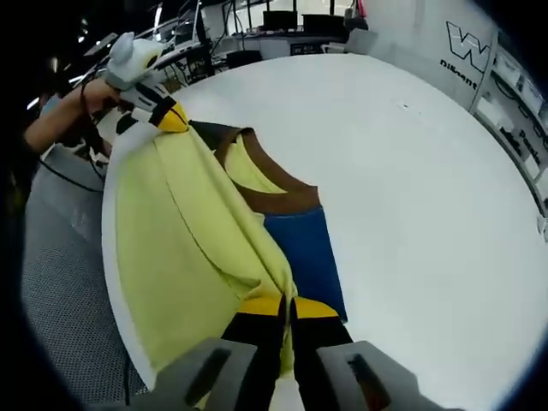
- How far into the scene is the spot at pixel x=377, y=268, counting from the camera? Spell it out.
- One hundred twenty-seven millimetres
- How far into the scene is the spot at pixel x=321, y=70, counting from the camera? Spell it out.
- Three hundred sixty-nine millimetres
- How far into the scene is the spot at pixel x=390, y=174, counting from the camera? Spell it out.
- One hundred seventy-five millimetres
